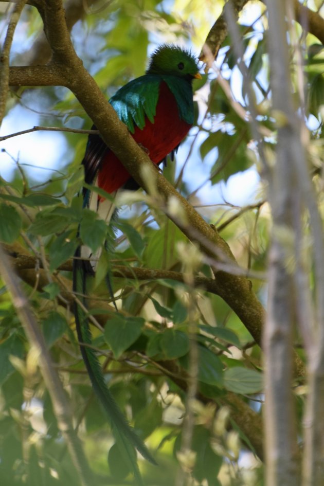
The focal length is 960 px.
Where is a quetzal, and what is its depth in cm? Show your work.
Pixel: (159, 137)
Edge pixels: (138, 480), (159, 48)
Size in pixels = sqrt((159 - 138)^2 + (480 - 48)^2) = 433 px
Actual size ≈ 79.1 cm
Distance from the camera = focal length * actual size / size in pixels = 960 * 79.1 / 433 = 175.4 cm
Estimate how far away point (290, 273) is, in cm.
89.6
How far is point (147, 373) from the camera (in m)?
1.638
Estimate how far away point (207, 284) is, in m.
1.534
